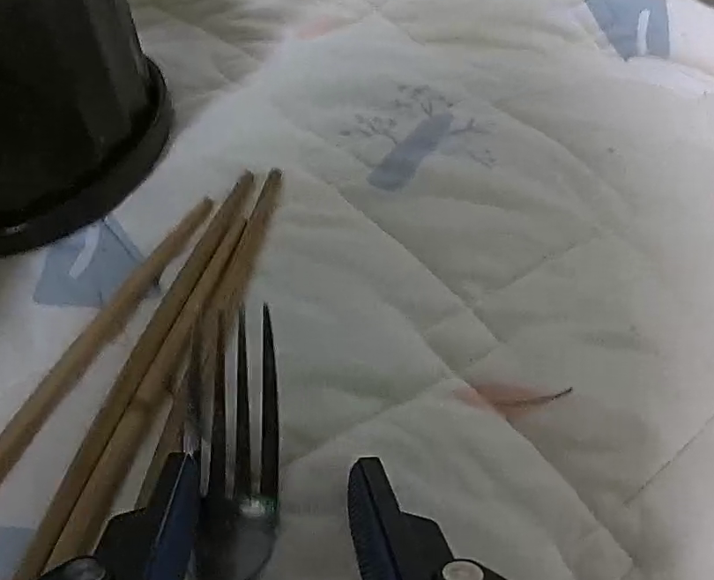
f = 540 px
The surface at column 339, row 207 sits 17.3 cm from the camera.
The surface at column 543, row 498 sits 12.6 cm from the camera.
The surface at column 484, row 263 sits 16.3 cm from the camera.
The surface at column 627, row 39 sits 21.5 cm from the camera.
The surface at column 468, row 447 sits 13.4 cm from the camera.
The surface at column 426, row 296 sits 15.7 cm from the camera.
